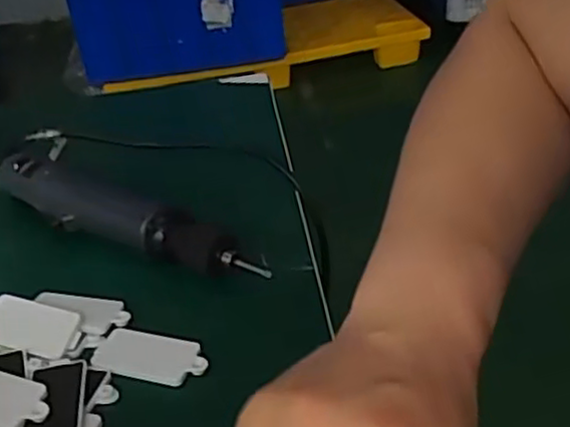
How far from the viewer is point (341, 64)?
2.431 metres

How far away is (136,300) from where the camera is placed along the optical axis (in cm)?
45.4

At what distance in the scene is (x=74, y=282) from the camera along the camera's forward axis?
18.70 inches

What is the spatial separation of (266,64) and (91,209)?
70.54 inches

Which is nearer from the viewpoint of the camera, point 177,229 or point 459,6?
point 177,229

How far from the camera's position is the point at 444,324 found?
26.6 cm

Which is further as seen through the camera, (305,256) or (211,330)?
(305,256)

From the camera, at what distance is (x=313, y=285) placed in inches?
18.12

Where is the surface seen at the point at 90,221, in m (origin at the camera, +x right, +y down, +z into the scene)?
(-0.141, 0.005, 0.512)

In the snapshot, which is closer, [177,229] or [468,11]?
[177,229]

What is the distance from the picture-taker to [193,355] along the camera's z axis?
414 mm

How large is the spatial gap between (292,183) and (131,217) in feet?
0.446

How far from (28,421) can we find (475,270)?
245mm

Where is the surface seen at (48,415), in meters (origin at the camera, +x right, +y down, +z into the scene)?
(-0.125, 0.107, 0.375)

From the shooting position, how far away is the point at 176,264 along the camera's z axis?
0.468m

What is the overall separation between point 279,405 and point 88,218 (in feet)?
1.055

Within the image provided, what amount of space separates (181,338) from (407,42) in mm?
2213

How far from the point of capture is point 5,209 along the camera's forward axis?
542mm

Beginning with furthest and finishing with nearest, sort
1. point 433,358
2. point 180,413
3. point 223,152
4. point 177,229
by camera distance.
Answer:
point 223,152 → point 177,229 → point 180,413 → point 433,358

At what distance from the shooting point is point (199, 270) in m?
0.463

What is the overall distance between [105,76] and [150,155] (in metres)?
1.685

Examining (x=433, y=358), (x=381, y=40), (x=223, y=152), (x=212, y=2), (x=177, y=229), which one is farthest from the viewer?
(x=381, y=40)

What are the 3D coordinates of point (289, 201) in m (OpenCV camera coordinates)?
(0.004, -0.009, 0.559)
